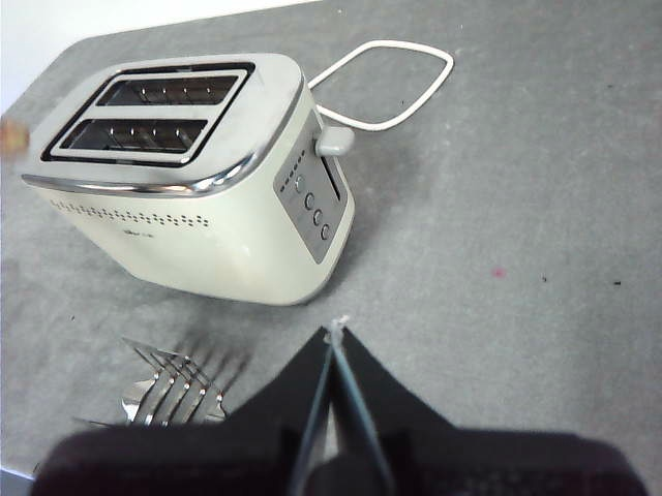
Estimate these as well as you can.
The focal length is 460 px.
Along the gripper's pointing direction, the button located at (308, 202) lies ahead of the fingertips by 25 cm.
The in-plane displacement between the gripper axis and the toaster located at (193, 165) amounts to 10 cm left and 1 cm up.
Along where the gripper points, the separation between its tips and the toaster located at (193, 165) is 20 cm.
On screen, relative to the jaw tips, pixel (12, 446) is lower.
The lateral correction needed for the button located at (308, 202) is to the left.
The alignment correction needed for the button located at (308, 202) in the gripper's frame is 2 cm left and 3 cm down.
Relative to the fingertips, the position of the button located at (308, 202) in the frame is higher.
